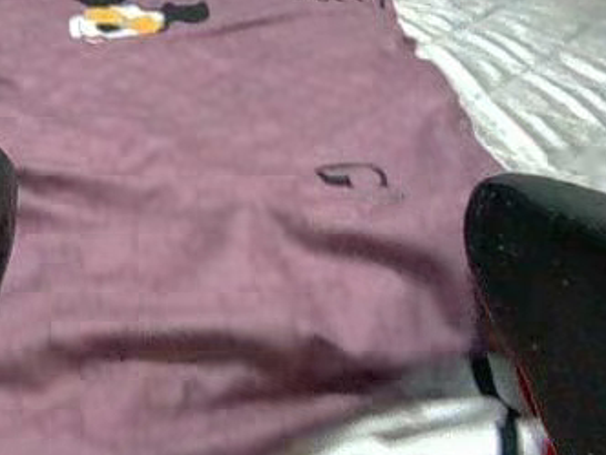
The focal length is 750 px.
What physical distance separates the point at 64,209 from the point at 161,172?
0.072 meters

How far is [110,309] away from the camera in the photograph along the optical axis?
25.8 centimetres

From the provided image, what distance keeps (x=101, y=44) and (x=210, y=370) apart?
1.376 feet

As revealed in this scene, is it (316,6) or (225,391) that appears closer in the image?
(225,391)

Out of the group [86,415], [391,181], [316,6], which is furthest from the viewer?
[316,6]

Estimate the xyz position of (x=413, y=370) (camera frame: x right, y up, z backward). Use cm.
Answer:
(3.9, -5.1, -28.4)

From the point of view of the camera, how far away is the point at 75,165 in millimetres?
414

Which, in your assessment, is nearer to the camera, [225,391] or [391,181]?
[225,391]

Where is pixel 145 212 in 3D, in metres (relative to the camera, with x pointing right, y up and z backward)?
(-0.082, 0.008, -0.378)

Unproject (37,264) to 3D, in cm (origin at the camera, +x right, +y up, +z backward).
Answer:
(-10.3, -1.4, -28.1)

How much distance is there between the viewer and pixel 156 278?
0.275 meters

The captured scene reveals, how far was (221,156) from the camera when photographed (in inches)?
18.08

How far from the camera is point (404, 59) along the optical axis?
63.8 centimetres

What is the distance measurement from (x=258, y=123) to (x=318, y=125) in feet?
0.136

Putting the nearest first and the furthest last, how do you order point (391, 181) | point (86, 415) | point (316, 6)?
point (86, 415) < point (391, 181) < point (316, 6)

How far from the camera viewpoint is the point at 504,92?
660 mm

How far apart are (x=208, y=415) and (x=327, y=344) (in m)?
0.048

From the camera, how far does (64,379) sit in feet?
0.793

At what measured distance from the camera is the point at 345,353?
0.269 metres

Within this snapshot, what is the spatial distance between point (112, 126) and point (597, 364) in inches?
16.82

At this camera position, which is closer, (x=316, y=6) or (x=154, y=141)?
(x=154, y=141)

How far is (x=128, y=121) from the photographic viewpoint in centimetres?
48.4
